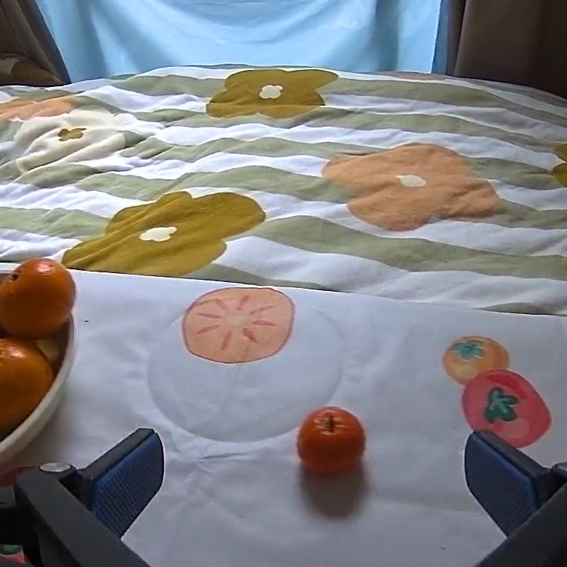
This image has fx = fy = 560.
I'm curious how wide the small orange tangerine is. [millimeters] Roughly is fine.
37 millimeters
Let me check the distance from the bowl seen at (x=57, y=388) to the small orange tangerine seen at (x=330, y=440). [millimeters] Roughly is fine.
164 millimeters
